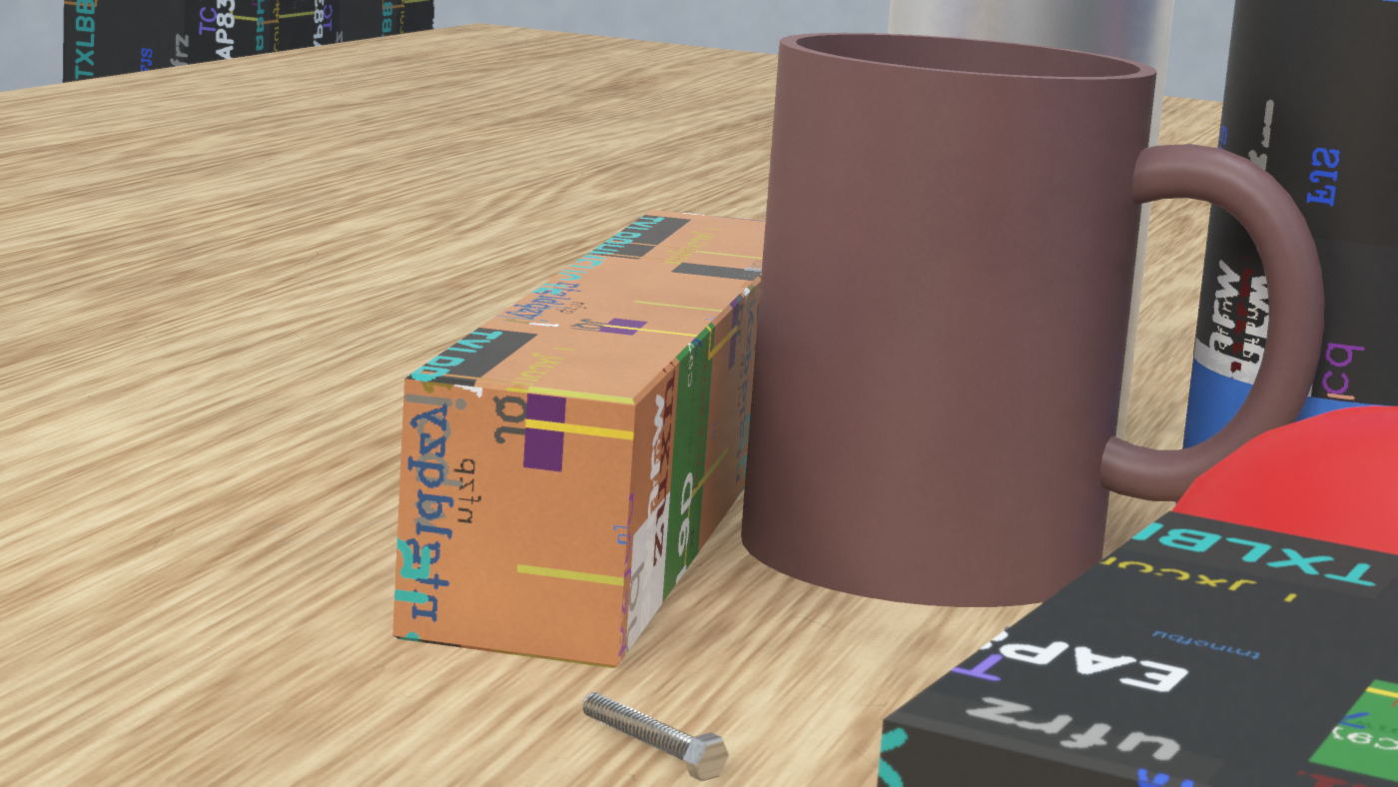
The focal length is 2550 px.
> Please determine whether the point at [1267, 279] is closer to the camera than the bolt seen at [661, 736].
No
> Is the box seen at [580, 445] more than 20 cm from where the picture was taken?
Yes
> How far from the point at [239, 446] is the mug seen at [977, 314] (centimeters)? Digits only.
17.4
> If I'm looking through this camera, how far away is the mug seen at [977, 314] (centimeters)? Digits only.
45.8
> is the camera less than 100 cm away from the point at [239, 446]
Yes
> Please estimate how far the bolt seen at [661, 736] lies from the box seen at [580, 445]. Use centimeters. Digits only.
5.5
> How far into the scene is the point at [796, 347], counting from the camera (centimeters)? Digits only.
47.5
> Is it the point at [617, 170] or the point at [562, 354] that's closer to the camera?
point at [562, 354]
